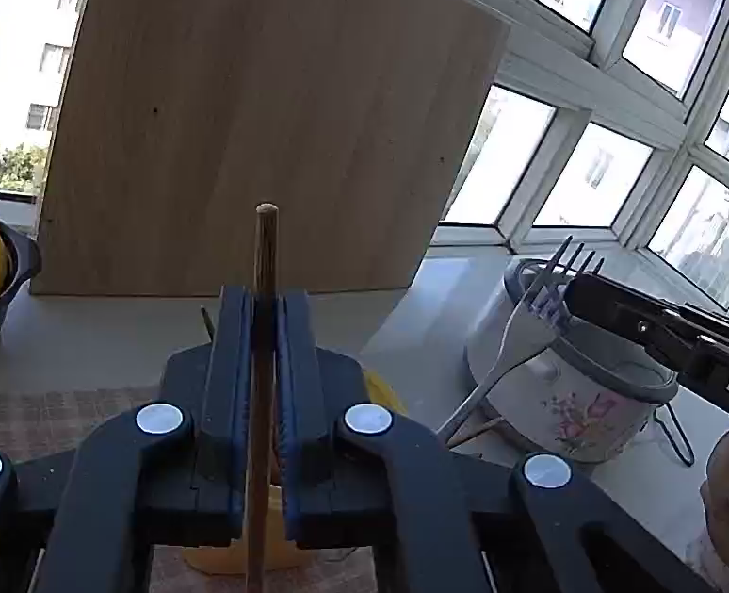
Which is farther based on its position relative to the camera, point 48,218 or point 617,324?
point 48,218

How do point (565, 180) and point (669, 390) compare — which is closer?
point (669, 390)

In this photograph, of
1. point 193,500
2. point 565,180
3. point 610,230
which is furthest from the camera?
point 610,230

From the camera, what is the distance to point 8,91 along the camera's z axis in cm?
49.1

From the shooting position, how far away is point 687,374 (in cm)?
19.3

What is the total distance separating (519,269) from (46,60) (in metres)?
0.61

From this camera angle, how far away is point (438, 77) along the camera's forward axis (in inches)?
26.97

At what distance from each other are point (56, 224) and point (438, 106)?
0.48m

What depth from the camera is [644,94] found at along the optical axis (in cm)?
119.1

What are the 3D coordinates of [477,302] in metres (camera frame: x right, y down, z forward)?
(0.187, 0.014, 0.959)

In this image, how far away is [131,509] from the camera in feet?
0.22

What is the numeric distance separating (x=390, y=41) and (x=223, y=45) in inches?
8.28

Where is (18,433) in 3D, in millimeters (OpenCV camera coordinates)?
(-258, 121, 387)

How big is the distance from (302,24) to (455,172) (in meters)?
0.35

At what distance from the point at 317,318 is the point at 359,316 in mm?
72

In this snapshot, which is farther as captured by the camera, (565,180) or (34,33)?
(565,180)

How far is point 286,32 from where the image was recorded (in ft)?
1.70

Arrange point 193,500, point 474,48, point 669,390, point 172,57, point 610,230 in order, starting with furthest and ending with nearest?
1. point 610,230
2. point 474,48
3. point 669,390
4. point 172,57
5. point 193,500

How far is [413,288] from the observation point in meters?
0.90

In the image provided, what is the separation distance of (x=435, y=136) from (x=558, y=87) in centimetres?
35.3

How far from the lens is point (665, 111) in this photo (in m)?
1.33

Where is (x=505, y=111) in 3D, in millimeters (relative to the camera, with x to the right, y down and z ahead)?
(268, -325, 1011)

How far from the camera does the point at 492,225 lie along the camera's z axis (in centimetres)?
122.9
